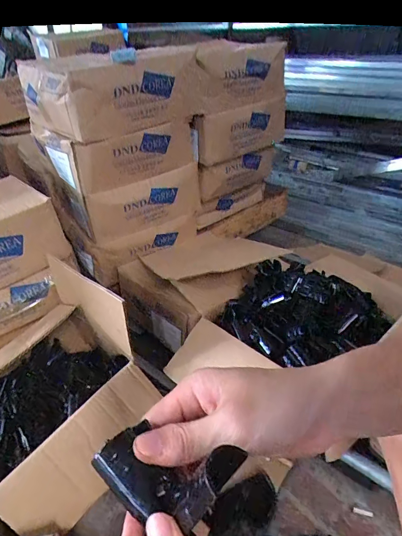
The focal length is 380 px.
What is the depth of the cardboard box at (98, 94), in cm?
88.4
